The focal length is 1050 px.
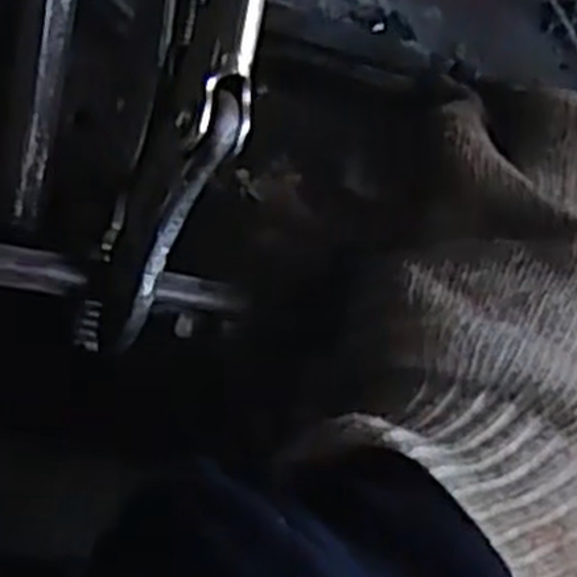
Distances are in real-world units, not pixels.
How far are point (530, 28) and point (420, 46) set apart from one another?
3.5 centimetres

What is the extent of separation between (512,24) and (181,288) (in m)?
0.15

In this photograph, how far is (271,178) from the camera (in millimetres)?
349

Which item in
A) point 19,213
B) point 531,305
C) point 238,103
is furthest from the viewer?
point 19,213

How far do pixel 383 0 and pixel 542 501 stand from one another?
0.18 m

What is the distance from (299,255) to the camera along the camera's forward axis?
1.145ft

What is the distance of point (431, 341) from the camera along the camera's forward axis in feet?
0.78

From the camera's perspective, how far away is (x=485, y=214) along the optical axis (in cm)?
25.9

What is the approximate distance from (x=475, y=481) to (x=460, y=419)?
16 millimetres

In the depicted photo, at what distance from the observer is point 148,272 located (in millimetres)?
236

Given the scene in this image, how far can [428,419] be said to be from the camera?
23.3 centimetres

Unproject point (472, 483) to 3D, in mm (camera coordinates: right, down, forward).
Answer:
(36, 39, 220)

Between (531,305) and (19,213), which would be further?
(19,213)

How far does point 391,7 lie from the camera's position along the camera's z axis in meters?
0.35

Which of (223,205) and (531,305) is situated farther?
(223,205)

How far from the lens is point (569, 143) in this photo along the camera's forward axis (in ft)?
0.91

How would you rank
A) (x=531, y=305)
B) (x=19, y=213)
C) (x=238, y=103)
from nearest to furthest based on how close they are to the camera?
1. (x=238, y=103)
2. (x=531, y=305)
3. (x=19, y=213)

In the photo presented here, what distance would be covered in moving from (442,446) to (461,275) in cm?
4.7

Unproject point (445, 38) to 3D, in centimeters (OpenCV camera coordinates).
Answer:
(4.9, -8.0, 34.6)

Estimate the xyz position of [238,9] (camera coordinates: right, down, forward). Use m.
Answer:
(-0.011, -0.059, 0.223)

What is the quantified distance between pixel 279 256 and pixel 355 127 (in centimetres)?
4.8

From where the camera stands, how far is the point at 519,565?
0.705 ft
